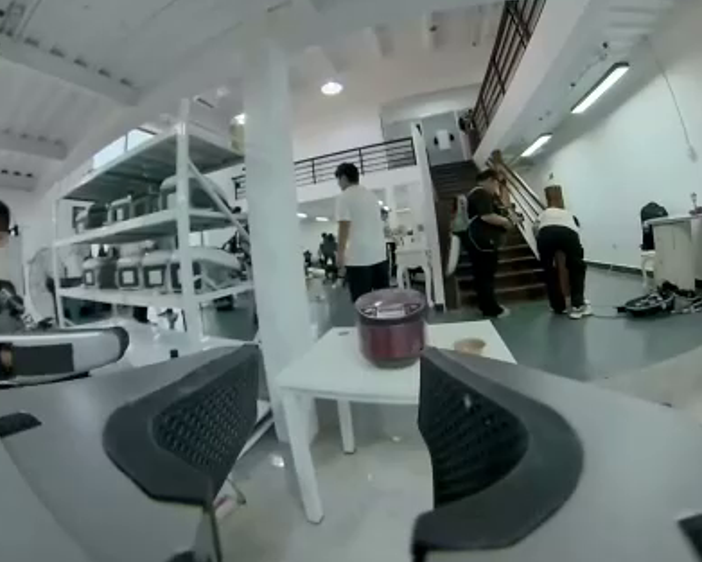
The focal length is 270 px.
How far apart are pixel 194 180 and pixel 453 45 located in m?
8.009

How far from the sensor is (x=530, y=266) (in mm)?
3384

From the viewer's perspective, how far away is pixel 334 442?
1.624m

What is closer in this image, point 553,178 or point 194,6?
point 194,6

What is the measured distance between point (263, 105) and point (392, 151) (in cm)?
610.8

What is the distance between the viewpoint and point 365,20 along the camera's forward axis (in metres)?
1.234

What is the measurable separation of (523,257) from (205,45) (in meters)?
4.425

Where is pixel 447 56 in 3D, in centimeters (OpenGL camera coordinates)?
(277.7, 585.6, -551.6)

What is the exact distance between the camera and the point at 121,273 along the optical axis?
1.541 metres

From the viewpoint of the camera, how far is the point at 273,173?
1.415 m

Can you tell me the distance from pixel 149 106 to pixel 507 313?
4.083 m

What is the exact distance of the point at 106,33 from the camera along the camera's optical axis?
964mm

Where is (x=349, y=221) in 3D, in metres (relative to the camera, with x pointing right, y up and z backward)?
(-0.012, 0.530, -2.399)

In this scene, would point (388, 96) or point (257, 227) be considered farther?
point (388, 96)

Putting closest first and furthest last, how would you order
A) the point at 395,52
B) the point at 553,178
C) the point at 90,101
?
1. the point at 90,101
2. the point at 553,178
3. the point at 395,52

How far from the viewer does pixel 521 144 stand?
4.348 m

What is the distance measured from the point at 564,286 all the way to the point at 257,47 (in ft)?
11.714

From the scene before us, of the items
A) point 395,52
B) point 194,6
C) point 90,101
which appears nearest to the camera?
point 194,6

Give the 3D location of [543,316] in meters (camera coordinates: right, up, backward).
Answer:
(1.864, -0.420, -2.424)

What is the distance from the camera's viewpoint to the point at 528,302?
292.9cm

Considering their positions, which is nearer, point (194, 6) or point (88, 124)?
point (194, 6)

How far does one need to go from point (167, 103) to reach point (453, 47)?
743.4cm

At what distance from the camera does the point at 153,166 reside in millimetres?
1351
